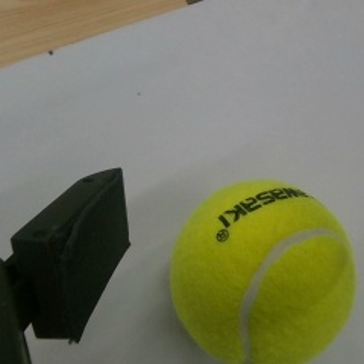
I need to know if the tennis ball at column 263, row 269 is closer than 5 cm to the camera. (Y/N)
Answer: N
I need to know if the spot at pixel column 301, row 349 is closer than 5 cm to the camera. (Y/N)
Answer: N
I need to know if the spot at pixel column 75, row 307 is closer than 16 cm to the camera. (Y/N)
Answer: Y
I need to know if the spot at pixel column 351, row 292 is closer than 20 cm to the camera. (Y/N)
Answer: Y
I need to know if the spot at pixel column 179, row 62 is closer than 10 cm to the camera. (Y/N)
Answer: N
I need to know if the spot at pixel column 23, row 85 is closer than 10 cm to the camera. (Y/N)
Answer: N
